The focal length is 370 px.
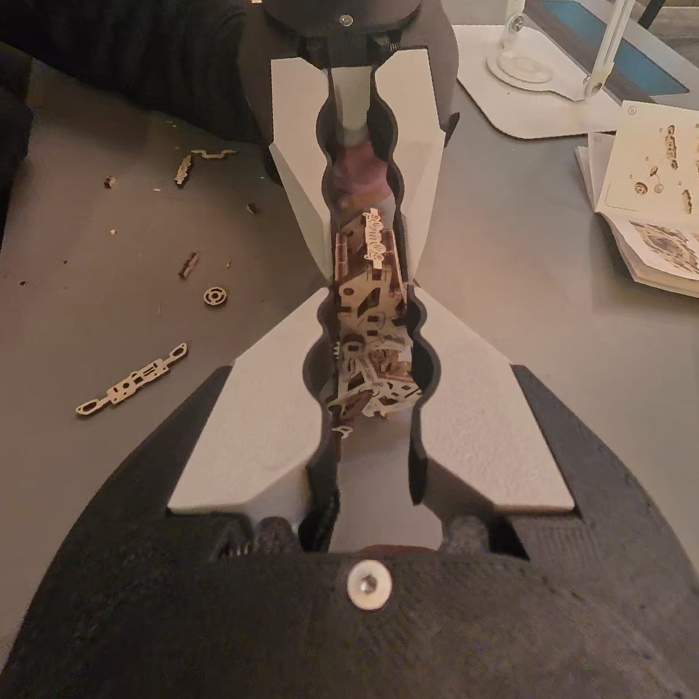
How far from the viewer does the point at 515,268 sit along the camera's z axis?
0.857ft

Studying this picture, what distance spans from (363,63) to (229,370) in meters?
0.166

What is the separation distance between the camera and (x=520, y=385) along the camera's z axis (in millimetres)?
86

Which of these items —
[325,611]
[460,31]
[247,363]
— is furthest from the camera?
[460,31]

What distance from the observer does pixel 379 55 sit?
160 mm

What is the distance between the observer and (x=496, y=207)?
0.290 metres

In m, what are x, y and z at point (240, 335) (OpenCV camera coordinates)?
(-0.062, -0.010, 0.222)

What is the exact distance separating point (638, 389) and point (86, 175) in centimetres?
39.7

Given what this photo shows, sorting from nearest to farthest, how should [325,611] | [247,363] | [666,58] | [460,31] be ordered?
[325,611] → [247,363] → [460,31] → [666,58]

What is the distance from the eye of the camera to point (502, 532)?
2.52 inches

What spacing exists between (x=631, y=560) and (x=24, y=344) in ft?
0.872

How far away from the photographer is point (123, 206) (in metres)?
0.260

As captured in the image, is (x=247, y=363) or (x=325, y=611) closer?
(x=325, y=611)

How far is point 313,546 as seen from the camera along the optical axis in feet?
0.577

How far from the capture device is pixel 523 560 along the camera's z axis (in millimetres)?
58

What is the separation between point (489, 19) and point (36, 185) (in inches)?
21.70

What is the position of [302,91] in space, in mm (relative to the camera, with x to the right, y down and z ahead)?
(-19, -111, 154)

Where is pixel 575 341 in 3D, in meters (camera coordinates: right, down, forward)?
(0.149, -0.007, 0.236)

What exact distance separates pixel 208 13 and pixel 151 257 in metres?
0.173

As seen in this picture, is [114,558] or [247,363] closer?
[114,558]

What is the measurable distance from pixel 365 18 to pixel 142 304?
0.617ft

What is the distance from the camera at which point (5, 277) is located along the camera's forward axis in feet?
0.749
